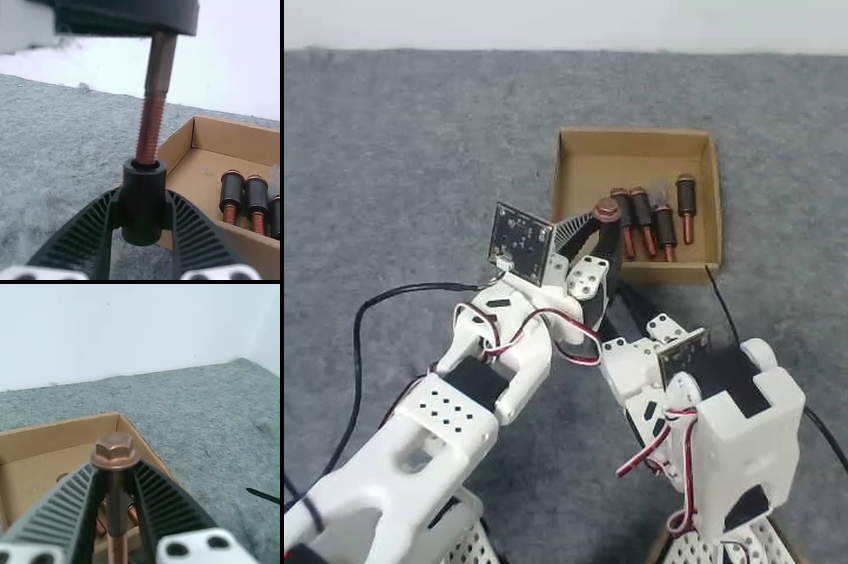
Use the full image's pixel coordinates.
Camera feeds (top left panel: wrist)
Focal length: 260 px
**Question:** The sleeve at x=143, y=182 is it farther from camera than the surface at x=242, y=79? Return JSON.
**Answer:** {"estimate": false}

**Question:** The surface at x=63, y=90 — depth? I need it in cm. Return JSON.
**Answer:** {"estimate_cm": 55}

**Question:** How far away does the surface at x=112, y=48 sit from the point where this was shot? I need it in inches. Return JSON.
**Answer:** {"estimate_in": 19}

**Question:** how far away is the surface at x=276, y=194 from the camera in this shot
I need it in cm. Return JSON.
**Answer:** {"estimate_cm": 21}

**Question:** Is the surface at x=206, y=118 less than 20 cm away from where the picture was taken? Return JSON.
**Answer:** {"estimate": false}

